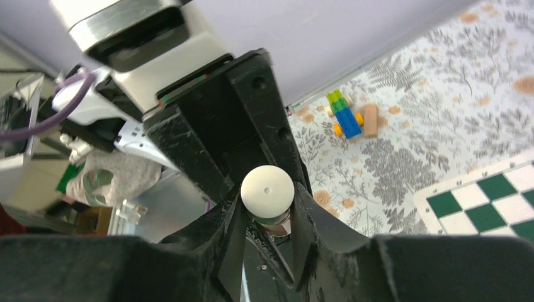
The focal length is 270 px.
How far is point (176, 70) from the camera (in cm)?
14.6
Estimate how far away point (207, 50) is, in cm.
14.7
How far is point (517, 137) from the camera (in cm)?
42.2
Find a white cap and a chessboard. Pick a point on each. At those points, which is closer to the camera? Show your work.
White cap: pixel (267, 188), depth ≈ 11.7 cm
Chessboard: pixel (479, 204), depth ≈ 40.1 cm
Compare the depths: 11.7 < 40.1
Answer: white cap
